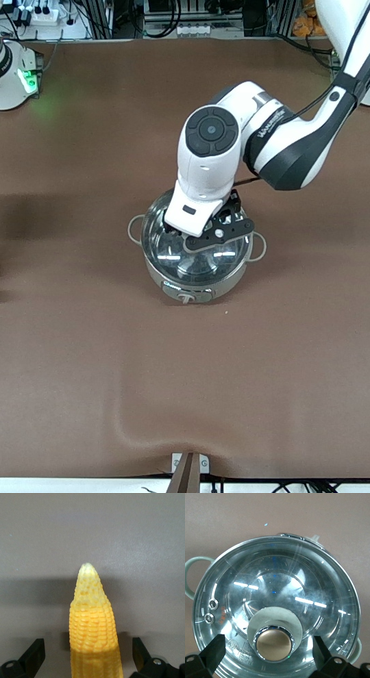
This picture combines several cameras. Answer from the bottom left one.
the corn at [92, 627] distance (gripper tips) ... 0.047m
